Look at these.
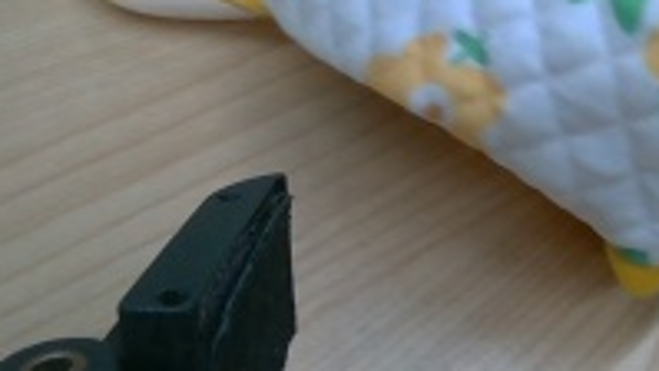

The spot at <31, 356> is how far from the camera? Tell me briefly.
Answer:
The spot at <31, 356> is at a depth of 0.073m.
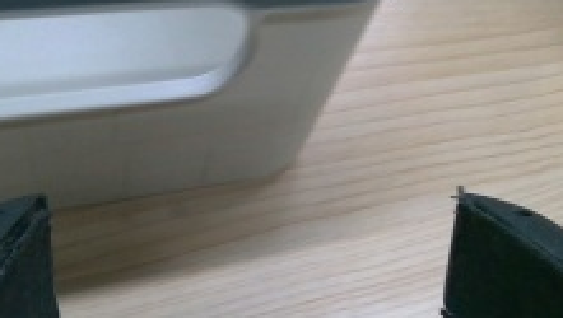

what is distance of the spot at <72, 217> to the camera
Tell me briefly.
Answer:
From the lens, the spot at <72, 217> is about 0.161m away.
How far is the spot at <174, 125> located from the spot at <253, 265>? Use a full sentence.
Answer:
Between the spot at <174, 125> and the spot at <253, 265>, the distance is 0.051m.
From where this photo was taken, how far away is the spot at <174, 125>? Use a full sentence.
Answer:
Seen from the camera, the spot at <174, 125> lies at a depth of 0.143m.
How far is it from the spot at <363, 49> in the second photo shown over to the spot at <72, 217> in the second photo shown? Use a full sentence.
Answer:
A string stretched from the spot at <363, 49> in the second photo shown to the spot at <72, 217> in the second photo shown would measure 0.151m.
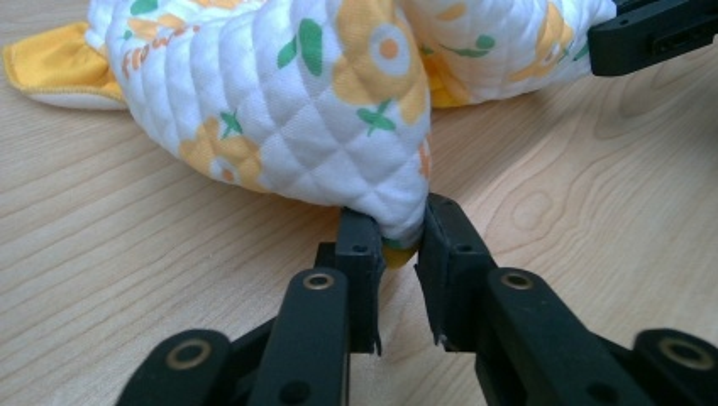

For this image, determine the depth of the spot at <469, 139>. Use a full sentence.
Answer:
The camera sees the spot at <469, 139> at a depth of 0.172m.
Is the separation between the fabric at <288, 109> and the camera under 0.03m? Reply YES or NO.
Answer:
NO
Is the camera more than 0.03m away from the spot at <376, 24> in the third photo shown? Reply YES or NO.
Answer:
YES
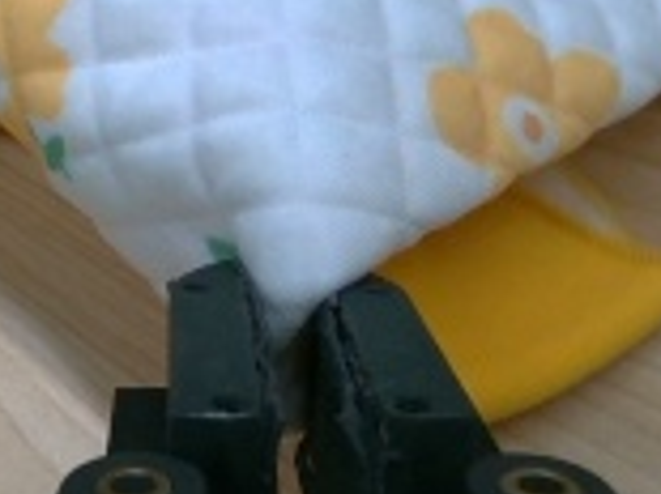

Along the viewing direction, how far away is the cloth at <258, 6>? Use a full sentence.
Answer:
The camera sees the cloth at <258, 6> at a depth of 0.111m.
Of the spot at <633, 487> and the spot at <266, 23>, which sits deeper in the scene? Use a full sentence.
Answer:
Looking at the spot at <633, 487> and the spot at <266, 23>, the one further back is the spot at <633, 487>.
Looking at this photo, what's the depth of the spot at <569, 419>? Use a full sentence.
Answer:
The camera sees the spot at <569, 419> at a depth of 0.135m.
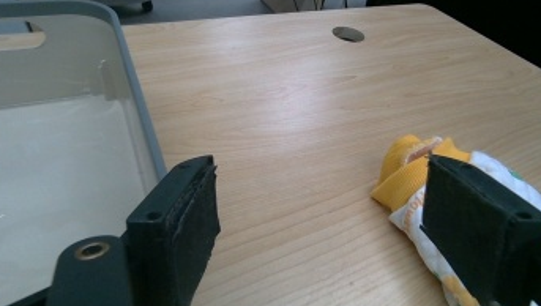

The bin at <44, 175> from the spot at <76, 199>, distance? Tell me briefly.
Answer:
Straight-line distance, the bin at <44, 175> to the spot at <76, 199>: 0.036m.
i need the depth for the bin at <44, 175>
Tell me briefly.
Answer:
The depth of the bin at <44, 175> is 0.261m.
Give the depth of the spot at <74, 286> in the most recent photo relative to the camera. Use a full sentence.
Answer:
The camera is separated from the spot at <74, 286> in the most recent photo by 0.056m.
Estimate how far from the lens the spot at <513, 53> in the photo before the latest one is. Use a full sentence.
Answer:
From where the picture was taken, the spot at <513, 53> in the photo before the latest one is about 0.124m away.
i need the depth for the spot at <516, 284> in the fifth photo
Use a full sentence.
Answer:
The spot at <516, 284> in the fifth photo lies at roughly 0.067m from the camera.
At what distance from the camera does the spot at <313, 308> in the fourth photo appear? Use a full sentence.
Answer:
By my estimate, the spot at <313, 308> in the fourth photo is 0.101m from the camera.
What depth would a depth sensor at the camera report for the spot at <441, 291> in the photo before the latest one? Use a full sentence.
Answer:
From the lens, the spot at <441, 291> in the photo before the latest one is about 0.146m away.
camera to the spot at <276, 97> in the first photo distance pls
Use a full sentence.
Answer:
The spot at <276, 97> in the first photo lies at roughly 0.195m from the camera.
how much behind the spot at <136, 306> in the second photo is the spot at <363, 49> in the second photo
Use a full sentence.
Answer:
The spot at <363, 49> in the second photo is farther from the camera than the spot at <136, 306> in the second photo by 0.106m.
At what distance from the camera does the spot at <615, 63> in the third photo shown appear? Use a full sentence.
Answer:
The spot at <615, 63> in the third photo shown appears at a camera distance of 0.150m.
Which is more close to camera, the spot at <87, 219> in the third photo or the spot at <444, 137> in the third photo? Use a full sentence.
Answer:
The spot at <87, 219> in the third photo and the spot at <444, 137> in the third photo differ in depth, and the closer of them is the spot at <87, 219> in the third photo.
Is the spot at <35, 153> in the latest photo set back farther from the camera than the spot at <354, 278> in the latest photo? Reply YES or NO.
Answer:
YES
